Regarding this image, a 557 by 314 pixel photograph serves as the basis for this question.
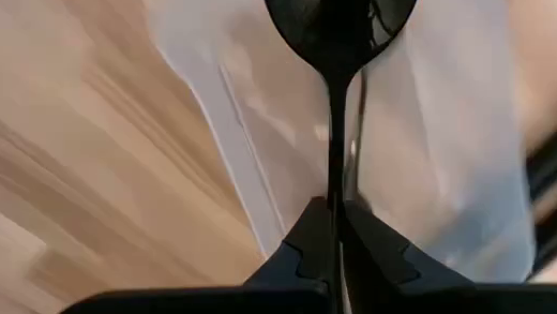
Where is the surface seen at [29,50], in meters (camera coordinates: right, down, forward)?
(-0.144, -0.062, 0.212)

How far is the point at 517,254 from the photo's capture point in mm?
254

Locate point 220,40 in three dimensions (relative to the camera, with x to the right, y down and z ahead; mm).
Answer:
(-35, -71, 213)

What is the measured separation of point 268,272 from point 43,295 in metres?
0.267

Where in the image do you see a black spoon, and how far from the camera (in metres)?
(341, 4), 0.085 metres

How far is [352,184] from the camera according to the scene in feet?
0.777

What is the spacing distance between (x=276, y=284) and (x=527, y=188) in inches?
10.49

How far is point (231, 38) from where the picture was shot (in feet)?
0.699

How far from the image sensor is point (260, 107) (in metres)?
0.226

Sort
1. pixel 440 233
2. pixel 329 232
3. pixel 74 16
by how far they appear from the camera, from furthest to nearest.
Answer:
pixel 440 233, pixel 74 16, pixel 329 232

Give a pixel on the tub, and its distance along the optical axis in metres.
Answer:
(442, 143), 0.236 metres

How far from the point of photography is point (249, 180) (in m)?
0.240

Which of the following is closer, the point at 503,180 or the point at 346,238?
the point at 346,238

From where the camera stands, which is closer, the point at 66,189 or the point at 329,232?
the point at 329,232

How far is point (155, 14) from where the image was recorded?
20.8cm

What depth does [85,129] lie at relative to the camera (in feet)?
0.742

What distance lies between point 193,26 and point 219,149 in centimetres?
7.7

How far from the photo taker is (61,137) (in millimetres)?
227

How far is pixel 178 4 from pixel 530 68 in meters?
0.235
